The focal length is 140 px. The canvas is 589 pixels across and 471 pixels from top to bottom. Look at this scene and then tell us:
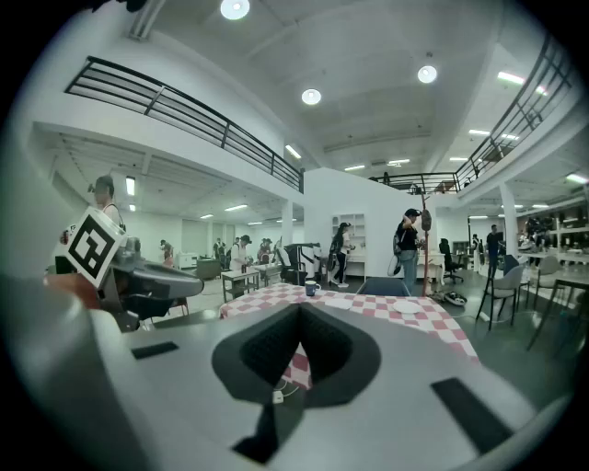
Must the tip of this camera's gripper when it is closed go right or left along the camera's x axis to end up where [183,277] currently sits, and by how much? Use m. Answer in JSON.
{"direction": "left", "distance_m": 0.154}

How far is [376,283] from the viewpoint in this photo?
3.255 ft

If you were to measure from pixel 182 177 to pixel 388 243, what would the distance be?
553.7 centimetres

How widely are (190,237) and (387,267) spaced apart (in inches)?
313.11

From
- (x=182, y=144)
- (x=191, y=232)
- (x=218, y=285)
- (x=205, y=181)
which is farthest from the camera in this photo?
(x=191, y=232)

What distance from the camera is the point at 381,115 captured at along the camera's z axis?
3951mm

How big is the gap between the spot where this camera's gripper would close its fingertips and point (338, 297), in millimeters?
877

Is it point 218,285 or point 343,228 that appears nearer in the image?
point 343,228

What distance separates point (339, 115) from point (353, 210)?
13.260 ft

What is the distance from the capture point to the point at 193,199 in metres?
3.939

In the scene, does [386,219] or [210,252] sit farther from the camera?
[210,252]

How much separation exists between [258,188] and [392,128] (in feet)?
20.461

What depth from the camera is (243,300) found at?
81.7 centimetres

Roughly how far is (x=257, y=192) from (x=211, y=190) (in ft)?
4.455

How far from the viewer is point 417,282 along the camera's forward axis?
2889 millimetres

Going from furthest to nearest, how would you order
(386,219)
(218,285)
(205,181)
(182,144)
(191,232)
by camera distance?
(191,232)
(218,285)
(386,219)
(205,181)
(182,144)

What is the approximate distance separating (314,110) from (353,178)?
10.557 ft

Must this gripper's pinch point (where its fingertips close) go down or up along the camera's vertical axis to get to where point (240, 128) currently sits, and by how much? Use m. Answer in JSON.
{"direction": "up", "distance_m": 2.555}

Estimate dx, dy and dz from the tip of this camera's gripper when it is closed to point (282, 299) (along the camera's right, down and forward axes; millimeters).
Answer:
(-110, 363, 740)

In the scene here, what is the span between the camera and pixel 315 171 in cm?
465.8

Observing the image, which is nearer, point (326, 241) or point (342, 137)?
point (326, 241)

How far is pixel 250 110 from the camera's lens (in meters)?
2.982

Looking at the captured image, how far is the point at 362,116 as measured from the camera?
4.230m

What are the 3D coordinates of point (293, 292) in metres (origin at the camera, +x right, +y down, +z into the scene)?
(-0.052, 0.421, 0.981)

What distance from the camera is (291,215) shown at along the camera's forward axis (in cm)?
407.3

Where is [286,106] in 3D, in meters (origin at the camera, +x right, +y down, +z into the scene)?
(-0.479, -4.593, 3.888)

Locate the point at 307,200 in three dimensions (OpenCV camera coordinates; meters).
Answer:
(0.268, -1.215, 4.720)
